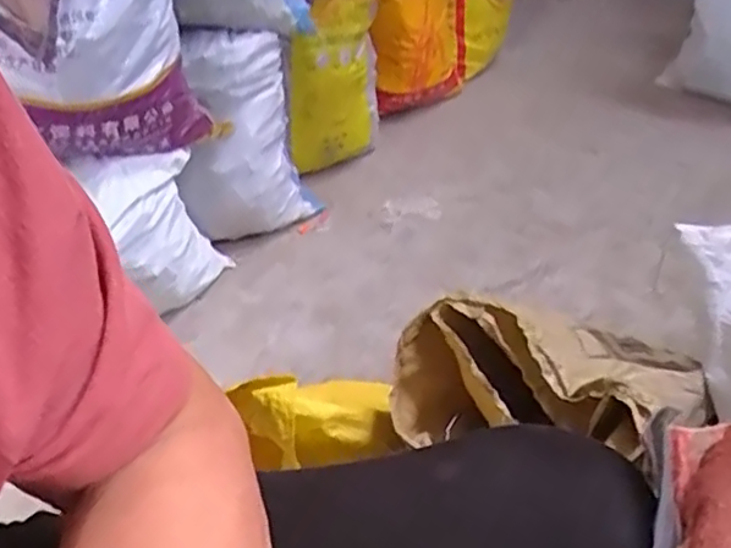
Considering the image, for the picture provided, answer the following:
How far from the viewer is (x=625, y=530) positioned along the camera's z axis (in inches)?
11.37

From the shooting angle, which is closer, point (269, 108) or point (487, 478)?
point (487, 478)

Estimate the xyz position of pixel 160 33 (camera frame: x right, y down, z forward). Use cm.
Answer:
(-24.8, -29.1, 85.8)

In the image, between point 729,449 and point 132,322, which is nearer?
point 132,322

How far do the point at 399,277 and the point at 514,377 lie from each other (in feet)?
1.617

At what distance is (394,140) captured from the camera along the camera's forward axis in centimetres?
130.3

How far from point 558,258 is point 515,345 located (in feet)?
1.526

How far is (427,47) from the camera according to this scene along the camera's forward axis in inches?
48.52

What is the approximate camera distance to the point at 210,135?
1.028 m

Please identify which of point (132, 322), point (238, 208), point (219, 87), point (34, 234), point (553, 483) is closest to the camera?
point (34, 234)

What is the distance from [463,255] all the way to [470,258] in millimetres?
16

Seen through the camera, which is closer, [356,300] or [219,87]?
[219,87]

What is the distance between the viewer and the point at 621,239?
1151 mm

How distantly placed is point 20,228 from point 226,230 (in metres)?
0.919

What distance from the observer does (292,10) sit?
39.58 inches

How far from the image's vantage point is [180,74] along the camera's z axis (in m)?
0.932

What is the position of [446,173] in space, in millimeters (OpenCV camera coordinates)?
(147, -183, 1283)

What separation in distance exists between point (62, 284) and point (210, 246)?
0.925m

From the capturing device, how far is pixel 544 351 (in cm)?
68.2

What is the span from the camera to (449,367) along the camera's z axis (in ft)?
2.280

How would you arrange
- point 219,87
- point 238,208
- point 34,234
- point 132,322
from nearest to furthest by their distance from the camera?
point 34,234 → point 132,322 → point 219,87 → point 238,208

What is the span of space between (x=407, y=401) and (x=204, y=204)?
0.571m

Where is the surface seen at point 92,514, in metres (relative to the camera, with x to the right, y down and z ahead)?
(-0.101, 0.089, 0.262)
